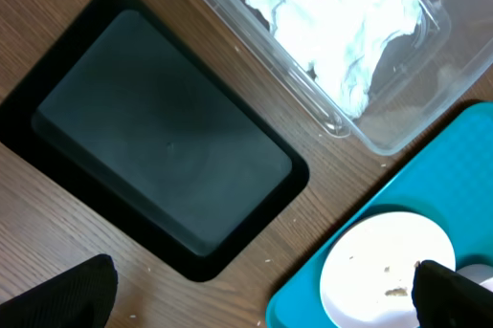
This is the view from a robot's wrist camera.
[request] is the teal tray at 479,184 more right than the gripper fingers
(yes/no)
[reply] yes
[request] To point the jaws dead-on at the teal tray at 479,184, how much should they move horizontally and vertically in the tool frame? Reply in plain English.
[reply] To line the gripper up with the teal tray at 479,184 in its own frame, it should move 0.285 m right and 0.136 m down.
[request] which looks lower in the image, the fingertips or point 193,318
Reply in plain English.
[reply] Point 193,318 is lower in the image.
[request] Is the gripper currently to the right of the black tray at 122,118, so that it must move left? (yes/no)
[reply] yes
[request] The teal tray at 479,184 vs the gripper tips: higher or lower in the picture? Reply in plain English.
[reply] The teal tray at 479,184 is higher in the picture.
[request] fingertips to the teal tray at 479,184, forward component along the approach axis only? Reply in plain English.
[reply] The gripper's remaining advance to be level with the teal tray at 479,184 is 0.290 m.
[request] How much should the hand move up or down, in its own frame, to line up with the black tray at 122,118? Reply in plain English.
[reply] The gripper's vertical error to the black tray at 122,118, expressed in its own frame, is 0.031 m down.
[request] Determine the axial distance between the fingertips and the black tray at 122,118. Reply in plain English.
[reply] The approach depth from the fingertips to the black tray at 122,118 is about 0.249 m.
